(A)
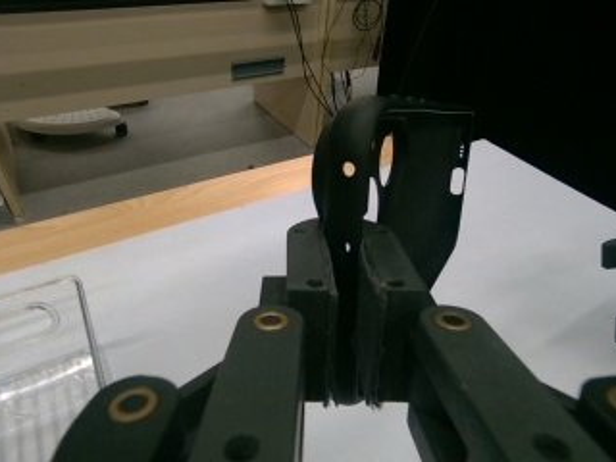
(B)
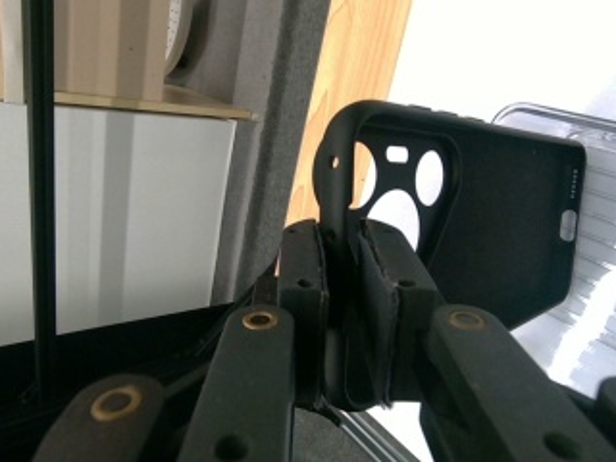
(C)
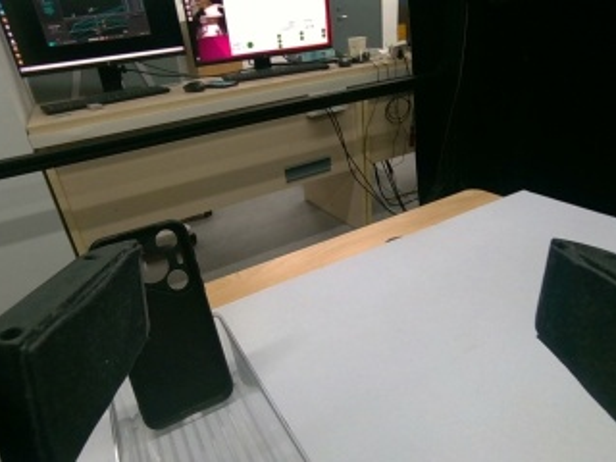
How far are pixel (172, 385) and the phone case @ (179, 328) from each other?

About 0.05 meters

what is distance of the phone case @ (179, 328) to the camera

About 0.35 meters

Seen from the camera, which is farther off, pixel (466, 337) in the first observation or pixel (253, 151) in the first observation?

Pixel (253, 151) in the first observation

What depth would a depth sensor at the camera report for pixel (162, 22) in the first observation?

About 1.25 meters

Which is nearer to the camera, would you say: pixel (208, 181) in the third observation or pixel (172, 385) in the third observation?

Pixel (172, 385) in the third observation

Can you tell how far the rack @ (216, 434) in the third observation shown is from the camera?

About 0.34 meters

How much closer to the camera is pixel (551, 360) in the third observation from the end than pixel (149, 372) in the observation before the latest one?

0.84 meters

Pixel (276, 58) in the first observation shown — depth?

About 1.51 meters

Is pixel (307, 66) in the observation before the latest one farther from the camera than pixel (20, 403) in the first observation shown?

Yes

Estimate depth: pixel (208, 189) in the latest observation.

About 1.54 meters

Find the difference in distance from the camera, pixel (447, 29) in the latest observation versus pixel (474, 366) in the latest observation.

About 1.02 meters

